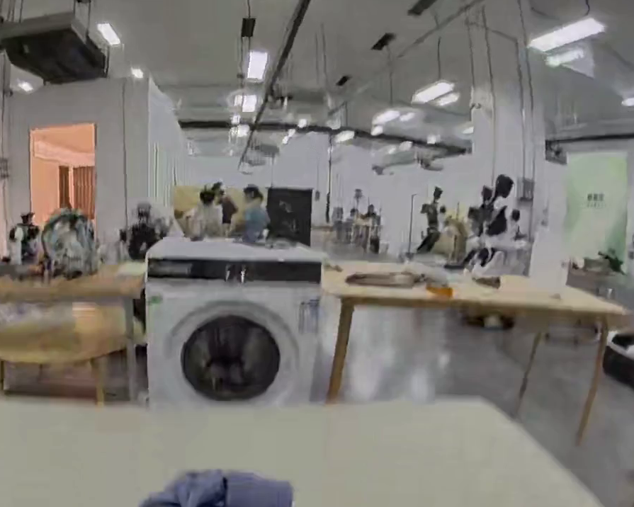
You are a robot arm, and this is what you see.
From the camera's point of view, which is nearer: the spot at pixel column 138, row 272 or the spot at pixel column 63, row 495? the spot at pixel column 63, row 495
From the camera's point of view, which is nearer: the spot at pixel column 387, row 161 or the spot at pixel column 450, row 333? the spot at pixel column 450, row 333
From the camera's point of view, which is nearer: the spot at pixel column 23, row 206 or the spot at pixel column 261, row 59? the spot at pixel column 23, row 206
What's the camera depth reading for the spot at pixel column 414, row 152? A rough figure will do. Spell it out. twenty-seven feet
